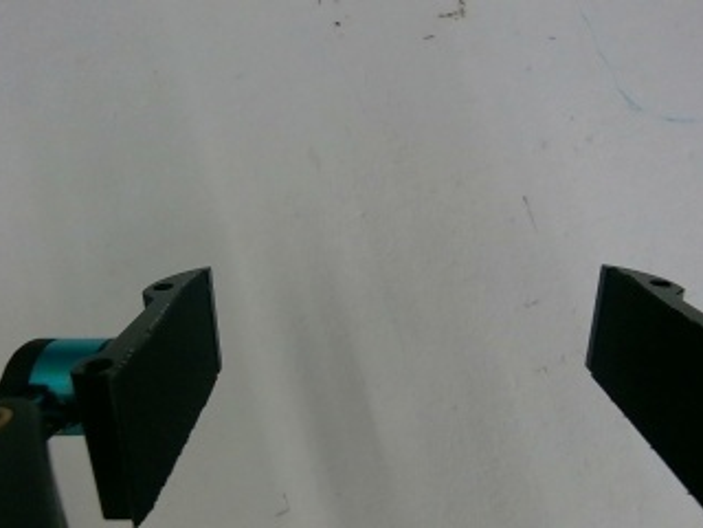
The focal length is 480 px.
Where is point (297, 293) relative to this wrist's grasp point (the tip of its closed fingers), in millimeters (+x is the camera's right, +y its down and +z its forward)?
(-31, 5, 80)

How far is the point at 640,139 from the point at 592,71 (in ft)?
0.124

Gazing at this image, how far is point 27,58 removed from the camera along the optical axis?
0.198 meters

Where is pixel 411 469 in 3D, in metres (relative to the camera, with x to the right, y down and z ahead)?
(0.023, 0.080, 0.185)

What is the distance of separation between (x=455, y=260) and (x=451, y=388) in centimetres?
5.2

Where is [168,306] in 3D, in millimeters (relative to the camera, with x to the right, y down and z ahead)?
(-31, 7, 81)

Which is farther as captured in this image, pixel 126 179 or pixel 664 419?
pixel 126 179

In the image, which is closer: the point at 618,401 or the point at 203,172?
the point at 618,401

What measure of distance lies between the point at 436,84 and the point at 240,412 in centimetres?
16.0

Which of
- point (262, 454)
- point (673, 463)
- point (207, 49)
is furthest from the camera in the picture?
point (207, 49)

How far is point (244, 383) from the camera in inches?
7.30

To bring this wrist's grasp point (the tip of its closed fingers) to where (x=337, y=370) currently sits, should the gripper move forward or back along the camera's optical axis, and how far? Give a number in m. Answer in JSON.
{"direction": "forward", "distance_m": 0.076}

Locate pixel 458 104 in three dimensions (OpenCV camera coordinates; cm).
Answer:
(4.7, -7.0, 20.9)

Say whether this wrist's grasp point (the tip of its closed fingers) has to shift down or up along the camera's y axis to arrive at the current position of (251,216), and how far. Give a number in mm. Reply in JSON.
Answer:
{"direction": "up", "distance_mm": 26}

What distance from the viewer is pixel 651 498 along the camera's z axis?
19.0 centimetres

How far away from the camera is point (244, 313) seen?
0.622 feet

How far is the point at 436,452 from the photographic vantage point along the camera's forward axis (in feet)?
0.613

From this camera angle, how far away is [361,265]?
19.6cm

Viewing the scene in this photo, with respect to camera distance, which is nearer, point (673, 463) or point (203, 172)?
point (673, 463)

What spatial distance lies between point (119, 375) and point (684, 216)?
0.233m

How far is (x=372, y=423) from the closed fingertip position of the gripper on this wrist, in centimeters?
9.3

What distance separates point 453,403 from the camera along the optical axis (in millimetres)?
190

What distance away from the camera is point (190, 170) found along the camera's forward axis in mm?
196

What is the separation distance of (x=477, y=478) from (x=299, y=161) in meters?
0.146

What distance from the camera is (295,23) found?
20.9 centimetres

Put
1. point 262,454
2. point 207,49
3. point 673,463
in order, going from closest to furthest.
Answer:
point 673,463
point 262,454
point 207,49

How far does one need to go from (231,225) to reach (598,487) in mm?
181
